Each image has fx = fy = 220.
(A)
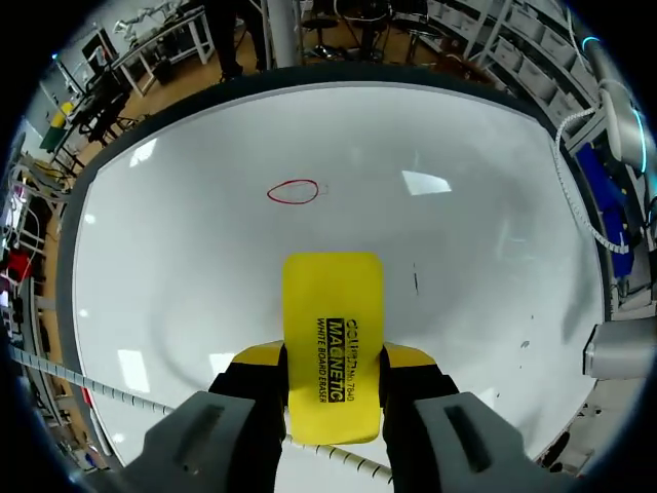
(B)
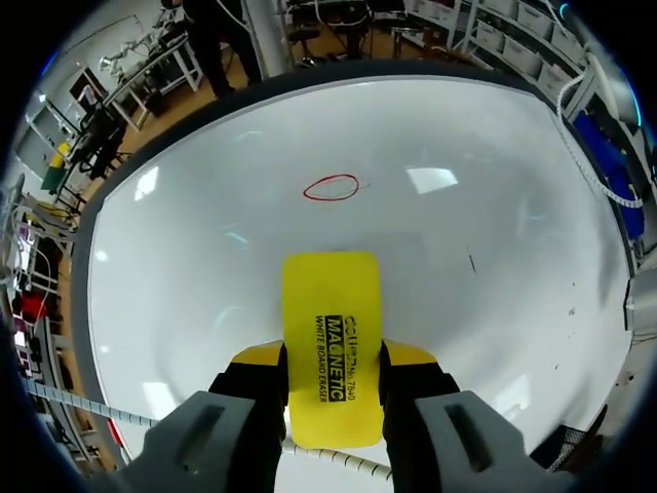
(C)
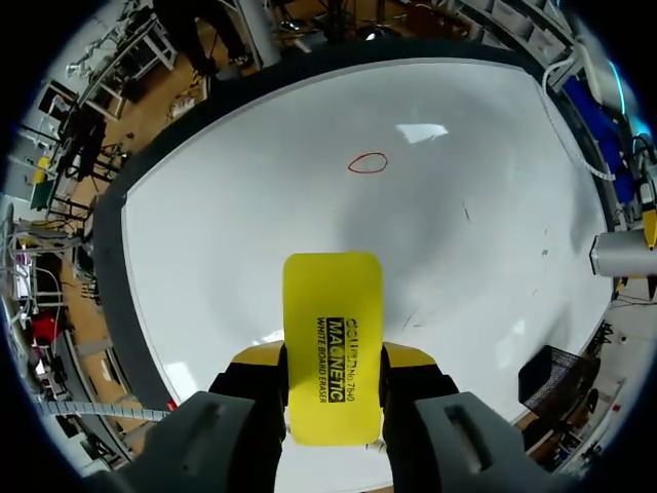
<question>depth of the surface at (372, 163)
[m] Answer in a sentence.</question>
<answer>It's 0.205m away.</answer>
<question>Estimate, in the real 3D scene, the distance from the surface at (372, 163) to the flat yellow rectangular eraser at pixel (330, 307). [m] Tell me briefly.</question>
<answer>About 0.163m apart.</answer>
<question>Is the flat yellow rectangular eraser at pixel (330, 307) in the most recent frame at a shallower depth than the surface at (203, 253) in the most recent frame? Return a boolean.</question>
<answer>True</answer>
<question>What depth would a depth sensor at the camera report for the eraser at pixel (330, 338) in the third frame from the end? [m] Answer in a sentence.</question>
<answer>The camera is 0.094m from the eraser at pixel (330, 338) in the third frame from the end.</answer>
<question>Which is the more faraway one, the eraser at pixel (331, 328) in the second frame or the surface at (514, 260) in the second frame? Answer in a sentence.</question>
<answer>I think the surface at (514, 260) in the second frame.</answer>
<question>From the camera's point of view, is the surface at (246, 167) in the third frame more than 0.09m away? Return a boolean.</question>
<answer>True</answer>
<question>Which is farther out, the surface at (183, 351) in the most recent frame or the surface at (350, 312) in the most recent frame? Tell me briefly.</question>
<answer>Farther: the surface at (183, 351) in the most recent frame</answer>
